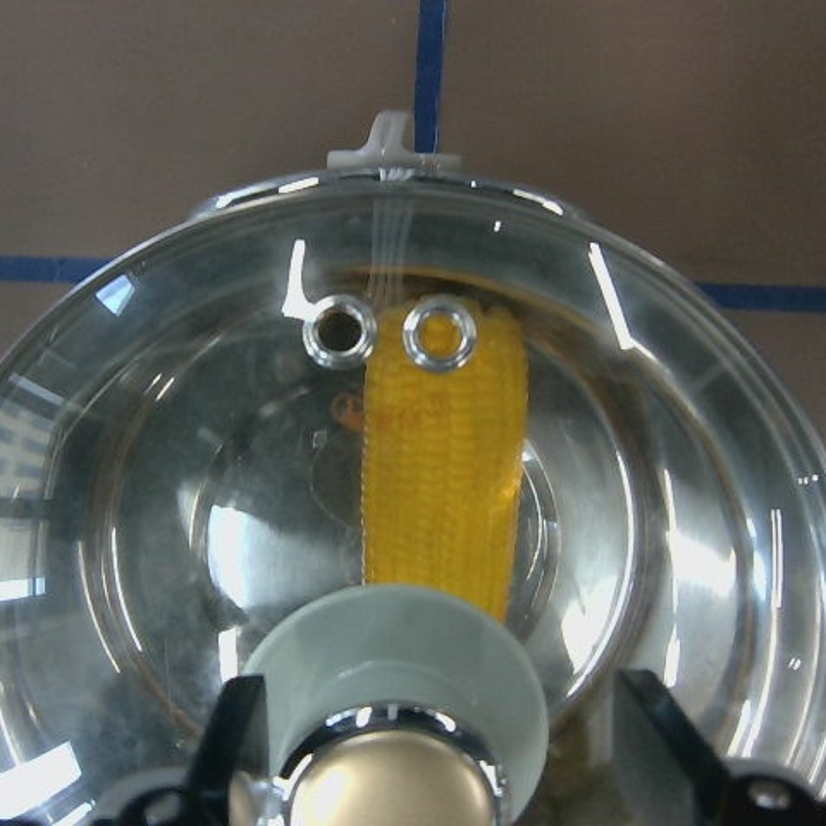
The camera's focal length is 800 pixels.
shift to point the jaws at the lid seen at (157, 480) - 3.3 in to the left, 1.1 in up
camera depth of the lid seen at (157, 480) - 10.1 in
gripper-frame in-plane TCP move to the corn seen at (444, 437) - 0.3 in to the right, 1.7 in up
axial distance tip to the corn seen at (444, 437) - 3.1 in
